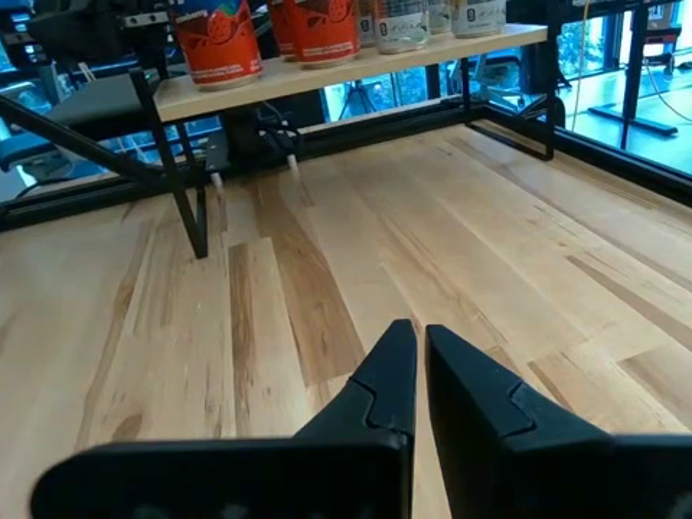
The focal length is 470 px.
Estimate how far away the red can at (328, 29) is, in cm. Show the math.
True size: about 6.0 cm
Endpoints: (293, 35), (355, 25)
Size in the image = sqrt((355 - 293)^2 + (35 - 25)^2) = 63 px
Distance = focal length * true size / size in the image = 470 * 6.0 / 63 = 44.8 cm
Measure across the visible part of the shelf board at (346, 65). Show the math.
True size: about 38.8 cm
Endpoints: (155, 103), (544, 26)
Size in the image = sqrt((544 - 155)^2 + (103 - 26)^2) = 397 px
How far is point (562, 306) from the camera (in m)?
0.327
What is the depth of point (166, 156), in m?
0.414
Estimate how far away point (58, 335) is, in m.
0.382
